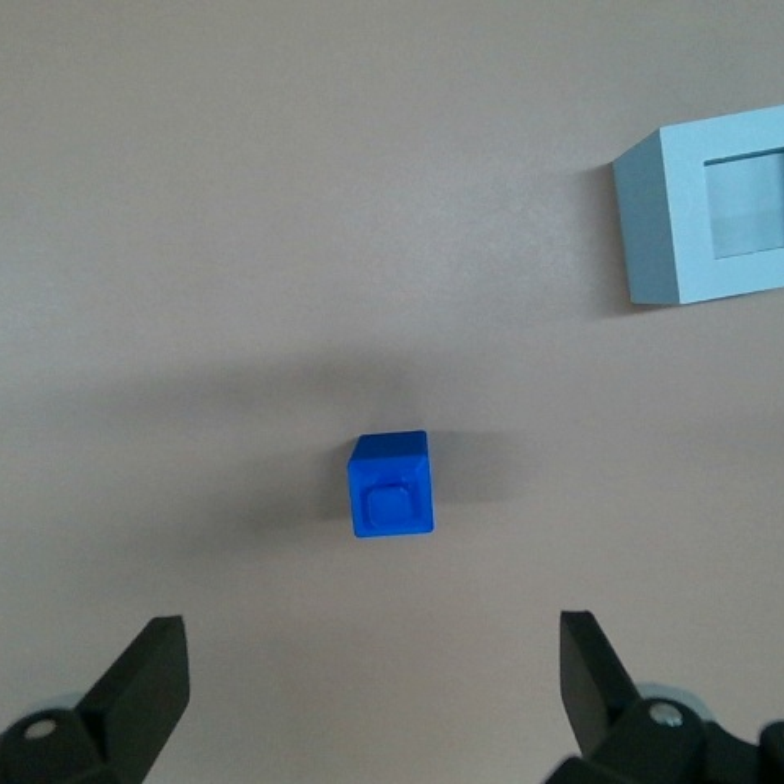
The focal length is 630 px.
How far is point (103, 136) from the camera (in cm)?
39.2
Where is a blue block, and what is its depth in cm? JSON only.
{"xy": [732, 203], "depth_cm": 33.1}
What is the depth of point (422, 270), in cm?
40.3
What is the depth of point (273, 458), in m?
0.42
